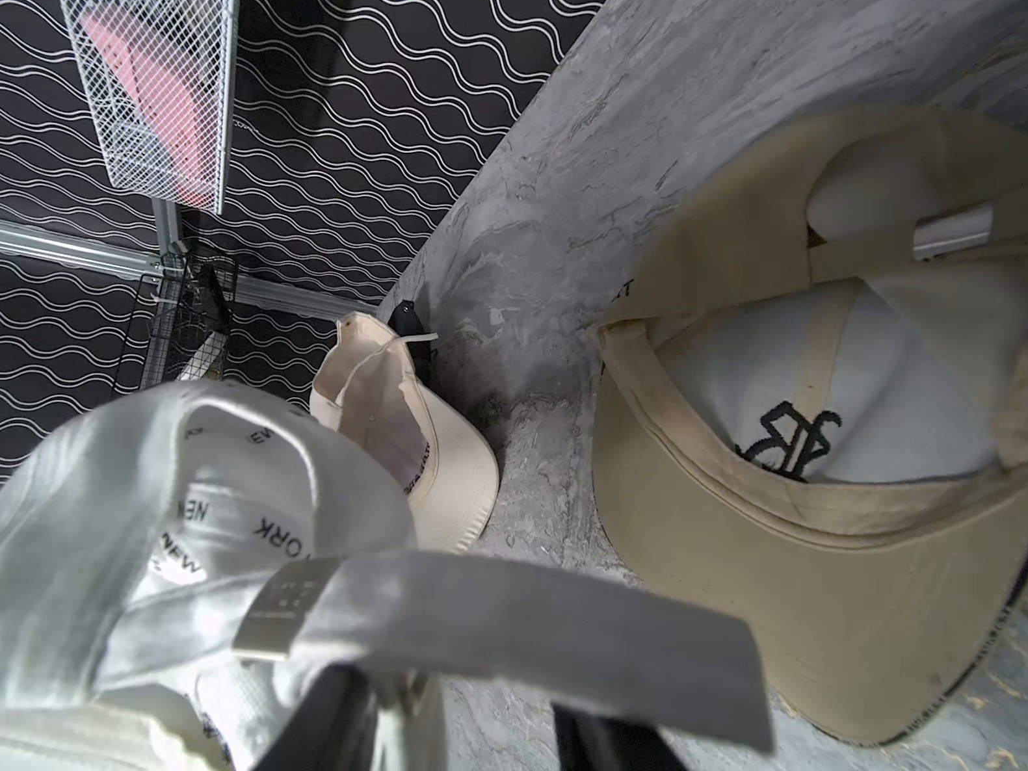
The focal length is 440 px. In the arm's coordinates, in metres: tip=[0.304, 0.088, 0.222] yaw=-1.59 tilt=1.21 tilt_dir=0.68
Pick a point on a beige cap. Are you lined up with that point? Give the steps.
Beige cap: pixel (369, 395)
Spot straight below the gripper: (874, 582)
Offset right in the image ≈ -0.404 m
Offset up in the image ≈ 0.165 m
Image right, in the arm's axes = (cos(yaw), sin(yaw)) = (cos(-1.59), sin(-1.59)) = (-0.019, -1.000)
Image up, in the arm's axes = (-sin(yaw), cos(yaw)) = (1.000, -0.019)
Move = offset right × image right + offset up × image up = -0.404 × (-0.019, -1.000) + 0.165 × (1.000, -0.019) = (0.173, 0.401) m
New position = tip + move = (0.304, 0.088) + (0.173, 0.401) = (0.477, 0.489) m
Distance to move = √(0.173² + 0.401²) = 0.437 m
Lined up (within 0.02 m)? 0.437 ≥ 0.02, so no
